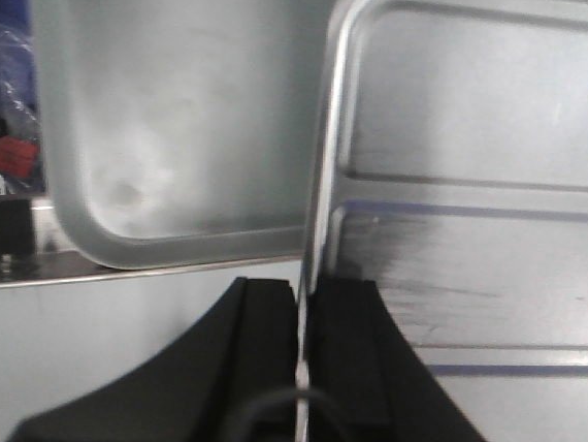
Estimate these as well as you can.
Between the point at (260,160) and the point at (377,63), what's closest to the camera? point at (377,63)
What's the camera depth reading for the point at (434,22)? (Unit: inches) 4.6
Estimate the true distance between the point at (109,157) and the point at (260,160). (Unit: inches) 2.7
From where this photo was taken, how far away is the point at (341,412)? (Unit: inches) 2.8
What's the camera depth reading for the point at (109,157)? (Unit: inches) 9.3
